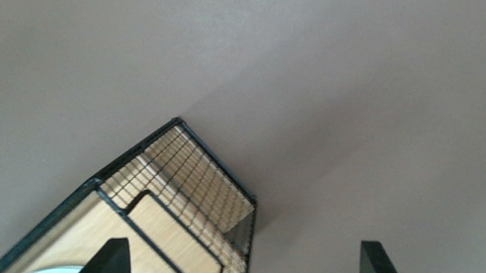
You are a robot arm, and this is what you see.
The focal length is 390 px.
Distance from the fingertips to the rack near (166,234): 0.237 m.
